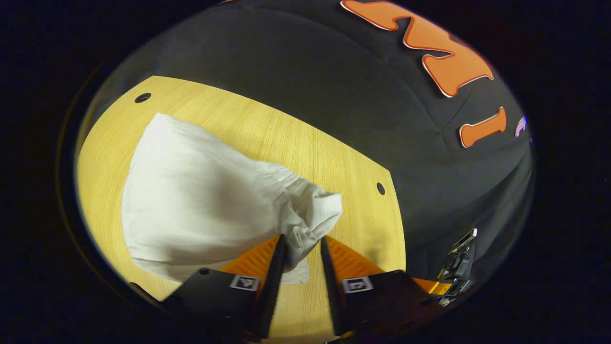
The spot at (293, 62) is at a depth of 23.7 centimeters.
